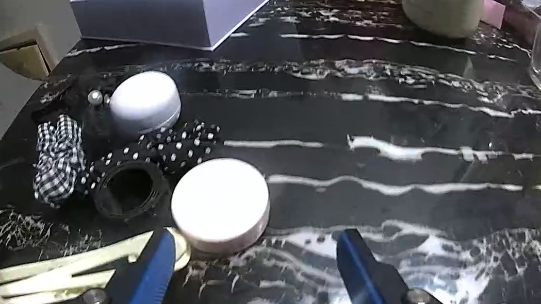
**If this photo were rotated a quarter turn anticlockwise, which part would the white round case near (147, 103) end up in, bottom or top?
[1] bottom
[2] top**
[1] bottom

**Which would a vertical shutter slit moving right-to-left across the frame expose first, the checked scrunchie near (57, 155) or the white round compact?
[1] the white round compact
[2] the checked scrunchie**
[1] the white round compact

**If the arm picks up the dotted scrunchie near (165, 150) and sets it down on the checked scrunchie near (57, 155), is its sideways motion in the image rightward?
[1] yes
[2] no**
[2] no

